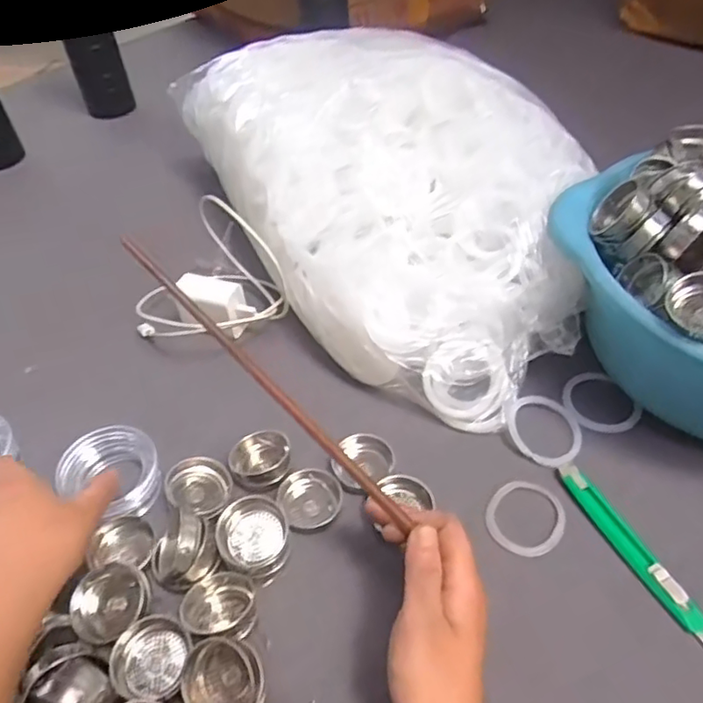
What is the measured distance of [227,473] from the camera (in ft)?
1.433

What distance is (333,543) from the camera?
0.411m

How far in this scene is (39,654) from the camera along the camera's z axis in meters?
0.343

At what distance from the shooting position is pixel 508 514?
0.416 metres

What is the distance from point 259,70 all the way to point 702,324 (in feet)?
1.475

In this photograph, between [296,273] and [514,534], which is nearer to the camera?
[514,534]

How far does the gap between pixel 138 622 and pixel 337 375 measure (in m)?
0.235

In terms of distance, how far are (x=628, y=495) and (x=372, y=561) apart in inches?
7.27

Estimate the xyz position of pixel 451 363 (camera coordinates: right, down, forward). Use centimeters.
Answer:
(7.6, 0.9, 45.6)

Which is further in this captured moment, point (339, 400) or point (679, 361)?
point (339, 400)

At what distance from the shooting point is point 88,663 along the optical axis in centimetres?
33.3

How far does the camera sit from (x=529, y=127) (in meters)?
0.512

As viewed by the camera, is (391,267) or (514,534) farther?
(391,267)

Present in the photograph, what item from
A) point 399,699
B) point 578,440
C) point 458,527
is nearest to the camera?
point 399,699

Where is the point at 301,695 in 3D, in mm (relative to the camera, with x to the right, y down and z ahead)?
(-30, 203, 356)

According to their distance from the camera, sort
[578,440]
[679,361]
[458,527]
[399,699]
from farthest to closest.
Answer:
[578,440] > [679,361] > [458,527] > [399,699]

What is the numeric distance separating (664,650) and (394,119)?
44.0 centimetres

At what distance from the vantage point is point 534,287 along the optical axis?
0.463m

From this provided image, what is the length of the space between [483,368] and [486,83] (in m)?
0.252

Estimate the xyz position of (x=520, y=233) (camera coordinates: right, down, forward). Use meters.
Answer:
(0.129, -0.090, 0.463)

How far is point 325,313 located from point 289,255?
6.5 cm

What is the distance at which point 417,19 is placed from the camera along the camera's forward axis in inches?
36.42

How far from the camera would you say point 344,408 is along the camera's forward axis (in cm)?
48.6
